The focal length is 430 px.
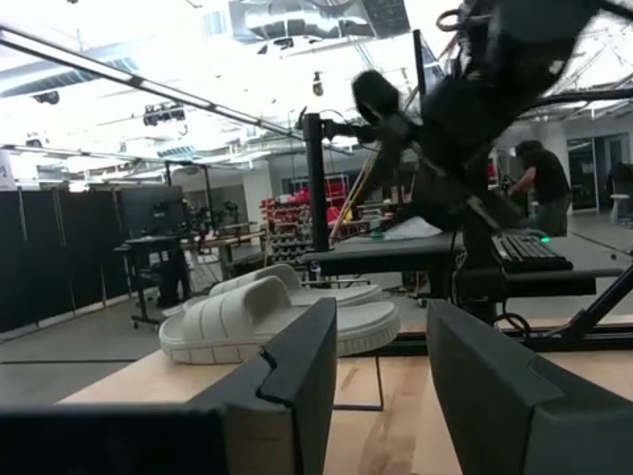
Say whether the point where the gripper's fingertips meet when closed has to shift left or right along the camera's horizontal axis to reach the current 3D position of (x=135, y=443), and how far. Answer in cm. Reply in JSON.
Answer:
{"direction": "left", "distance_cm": 3.3}

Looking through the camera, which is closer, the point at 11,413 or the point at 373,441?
the point at 11,413

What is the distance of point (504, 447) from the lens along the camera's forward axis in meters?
0.064

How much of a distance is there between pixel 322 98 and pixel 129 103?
214.4 cm

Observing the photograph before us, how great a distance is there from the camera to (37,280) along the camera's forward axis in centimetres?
411.6

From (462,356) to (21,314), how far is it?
482.7 cm

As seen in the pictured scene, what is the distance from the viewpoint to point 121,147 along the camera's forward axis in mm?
4915

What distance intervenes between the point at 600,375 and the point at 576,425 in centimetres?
53.7

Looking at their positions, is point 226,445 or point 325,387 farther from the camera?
point 325,387

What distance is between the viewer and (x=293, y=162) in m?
4.795

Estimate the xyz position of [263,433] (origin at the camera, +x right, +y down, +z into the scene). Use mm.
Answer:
(-6, 21, 45)

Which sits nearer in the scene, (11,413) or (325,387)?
(11,413)

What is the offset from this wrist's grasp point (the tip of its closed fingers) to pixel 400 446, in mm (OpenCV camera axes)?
(65, 184, 301)

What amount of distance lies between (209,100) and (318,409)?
16.366ft

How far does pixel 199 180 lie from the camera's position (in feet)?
15.299

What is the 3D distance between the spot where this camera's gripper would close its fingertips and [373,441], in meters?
0.370

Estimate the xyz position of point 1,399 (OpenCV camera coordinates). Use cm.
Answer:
(-181.2, 93.4, 255.5)

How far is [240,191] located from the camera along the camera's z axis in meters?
4.710

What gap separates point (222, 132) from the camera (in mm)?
5000

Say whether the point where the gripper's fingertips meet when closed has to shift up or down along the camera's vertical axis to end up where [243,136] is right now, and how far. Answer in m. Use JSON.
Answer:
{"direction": "up", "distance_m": 1.193}

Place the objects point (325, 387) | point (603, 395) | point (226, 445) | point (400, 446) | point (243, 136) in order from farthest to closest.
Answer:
point (243, 136) > point (400, 446) > point (325, 387) > point (603, 395) > point (226, 445)

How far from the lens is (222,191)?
4.682 metres

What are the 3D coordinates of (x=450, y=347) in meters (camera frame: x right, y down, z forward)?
(0.027, 0.023, 0.085)

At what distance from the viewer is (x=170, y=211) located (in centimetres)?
435.6

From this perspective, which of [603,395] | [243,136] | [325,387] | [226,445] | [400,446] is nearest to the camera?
[226,445]

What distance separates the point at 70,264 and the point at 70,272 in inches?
3.03
